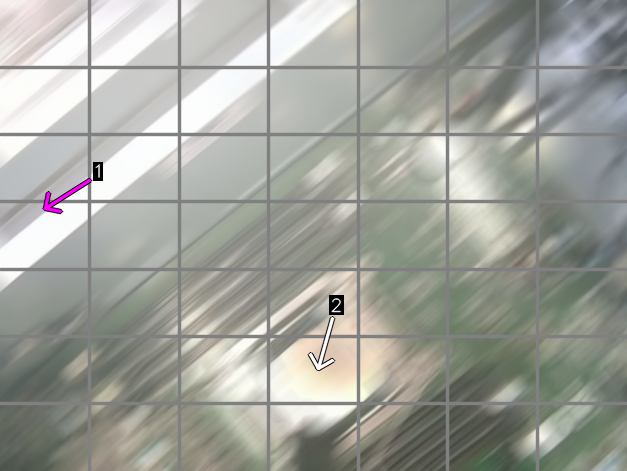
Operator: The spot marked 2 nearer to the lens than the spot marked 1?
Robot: no
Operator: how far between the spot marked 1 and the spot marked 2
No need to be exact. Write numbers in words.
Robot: sixteen centimetres
